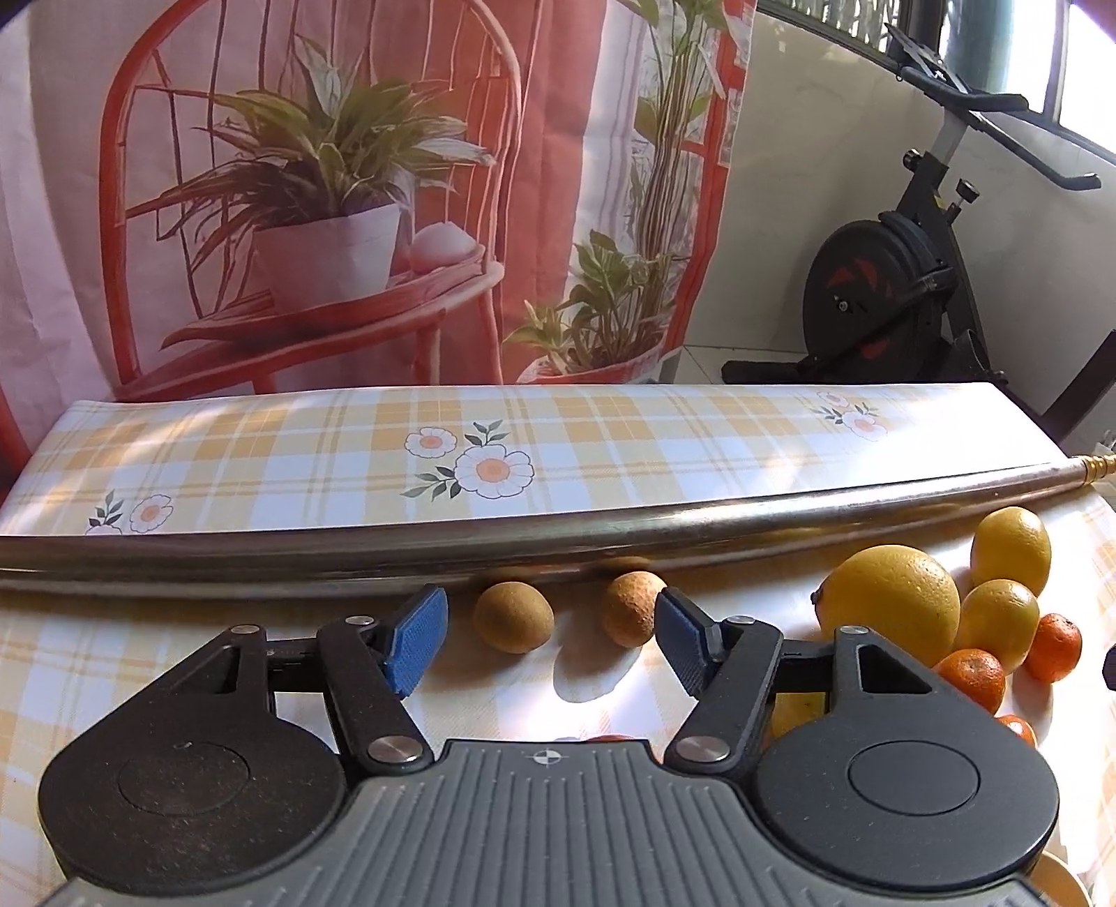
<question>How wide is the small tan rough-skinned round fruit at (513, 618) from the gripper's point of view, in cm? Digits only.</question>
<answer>2.6</answer>
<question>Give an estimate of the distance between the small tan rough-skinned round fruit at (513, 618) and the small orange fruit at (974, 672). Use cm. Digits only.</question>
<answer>18.9</answer>
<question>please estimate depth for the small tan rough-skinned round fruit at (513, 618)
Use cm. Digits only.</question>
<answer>17.1</answer>
